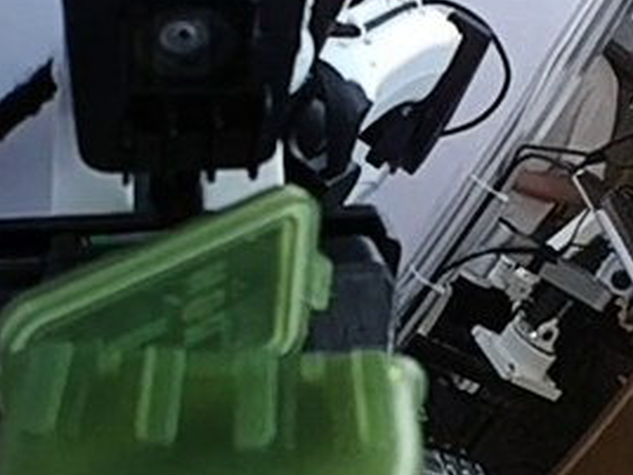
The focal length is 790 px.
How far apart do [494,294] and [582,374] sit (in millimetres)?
2141

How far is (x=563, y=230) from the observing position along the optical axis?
0.840 m

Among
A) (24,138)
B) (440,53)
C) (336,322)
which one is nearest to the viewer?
(336,322)

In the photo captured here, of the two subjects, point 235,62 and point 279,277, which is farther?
point 235,62

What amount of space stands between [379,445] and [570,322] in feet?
4.669

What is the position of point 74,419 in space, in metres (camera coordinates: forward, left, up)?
(0.063, 0.020, -0.015)

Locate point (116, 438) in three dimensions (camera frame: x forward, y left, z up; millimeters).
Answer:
(63, 16, -17)

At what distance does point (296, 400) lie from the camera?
6.6cm

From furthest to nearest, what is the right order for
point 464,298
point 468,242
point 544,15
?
point 464,298, point 468,242, point 544,15

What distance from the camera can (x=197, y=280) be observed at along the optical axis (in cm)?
9.1

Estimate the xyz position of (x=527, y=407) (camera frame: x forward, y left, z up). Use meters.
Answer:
(1.450, -0.403, -0.317)

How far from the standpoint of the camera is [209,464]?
62 millimetres

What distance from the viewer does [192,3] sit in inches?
4.48

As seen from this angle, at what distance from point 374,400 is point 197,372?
1.5 centimetres

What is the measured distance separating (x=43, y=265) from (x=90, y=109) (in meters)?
0.046

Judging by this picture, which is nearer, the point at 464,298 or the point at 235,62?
the point at 235,62

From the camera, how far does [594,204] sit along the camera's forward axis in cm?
70.2

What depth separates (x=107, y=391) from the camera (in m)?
0.065

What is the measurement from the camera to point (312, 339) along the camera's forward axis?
15.0 cm

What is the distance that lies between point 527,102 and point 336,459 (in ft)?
2.468

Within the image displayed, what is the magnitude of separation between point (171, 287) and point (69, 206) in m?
0.134

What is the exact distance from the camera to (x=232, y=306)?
0.093 meters

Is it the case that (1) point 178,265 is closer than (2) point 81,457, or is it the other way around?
(2) point 81,457
